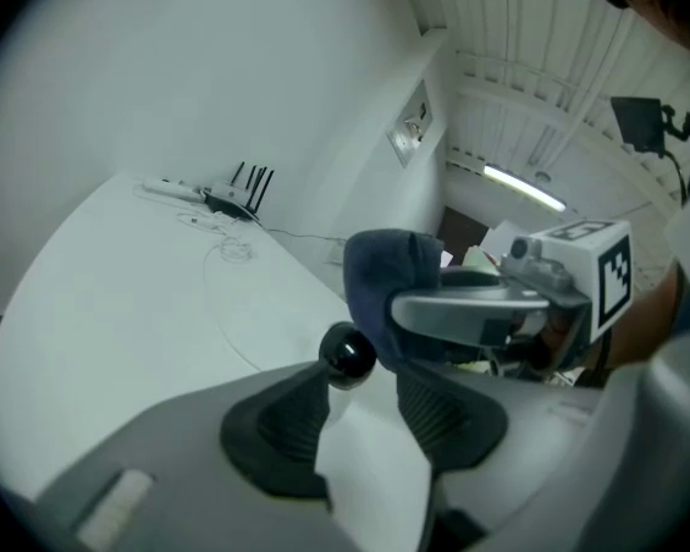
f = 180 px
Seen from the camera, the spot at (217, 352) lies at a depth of 0.189 meters.
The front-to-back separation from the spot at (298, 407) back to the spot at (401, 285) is 0.040 meters.
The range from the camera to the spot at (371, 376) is 0.281 meters.
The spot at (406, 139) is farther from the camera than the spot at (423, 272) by 1.067 meters.
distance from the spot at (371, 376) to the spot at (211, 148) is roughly 0.995 meters
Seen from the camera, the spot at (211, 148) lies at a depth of 0.599 meters.
